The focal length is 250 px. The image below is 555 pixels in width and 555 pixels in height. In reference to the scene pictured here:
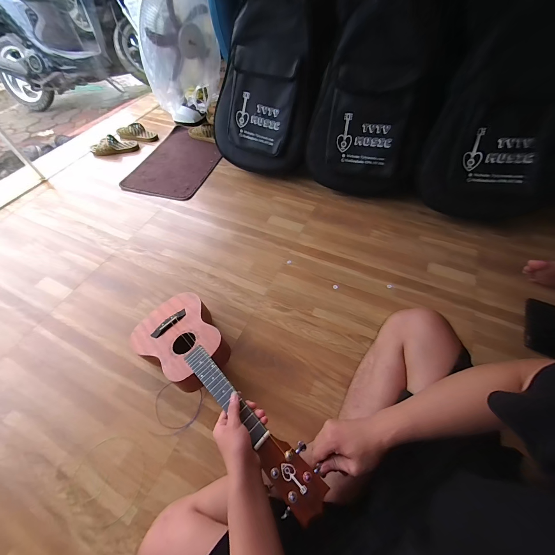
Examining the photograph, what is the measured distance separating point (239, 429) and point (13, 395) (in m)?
0.679

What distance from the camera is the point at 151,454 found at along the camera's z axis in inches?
23.19

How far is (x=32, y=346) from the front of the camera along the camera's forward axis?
747 millimetres

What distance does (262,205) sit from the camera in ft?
3.442

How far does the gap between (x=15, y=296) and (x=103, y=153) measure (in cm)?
85.7

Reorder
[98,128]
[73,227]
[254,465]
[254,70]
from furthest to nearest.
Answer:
[98,128] > [73,227] > [254,70] > [254,465]

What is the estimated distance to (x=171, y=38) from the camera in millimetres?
1121

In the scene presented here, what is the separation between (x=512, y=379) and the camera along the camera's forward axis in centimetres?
34.5

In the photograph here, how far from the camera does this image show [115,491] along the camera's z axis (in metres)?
0.552

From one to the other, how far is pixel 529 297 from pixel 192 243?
110.2 centimetres

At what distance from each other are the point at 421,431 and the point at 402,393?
9.0cm

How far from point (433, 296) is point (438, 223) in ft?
1.079

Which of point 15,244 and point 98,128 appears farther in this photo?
point 98,128

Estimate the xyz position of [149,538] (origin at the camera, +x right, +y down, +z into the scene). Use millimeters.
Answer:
(-207, 421, 411)

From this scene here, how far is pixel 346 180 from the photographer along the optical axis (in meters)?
1.008

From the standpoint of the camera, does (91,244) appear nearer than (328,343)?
No

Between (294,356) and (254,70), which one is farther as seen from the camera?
(254,70)

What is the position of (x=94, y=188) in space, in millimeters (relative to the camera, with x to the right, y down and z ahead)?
(-829, -403, 1157)

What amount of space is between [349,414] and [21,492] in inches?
28.68

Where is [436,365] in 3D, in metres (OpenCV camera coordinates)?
(0.284, 0.157, 0.456)

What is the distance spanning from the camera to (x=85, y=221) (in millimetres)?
1045

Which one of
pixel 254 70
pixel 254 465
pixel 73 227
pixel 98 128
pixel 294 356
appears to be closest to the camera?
pixel 254 465

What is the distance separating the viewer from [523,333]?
71.1cm
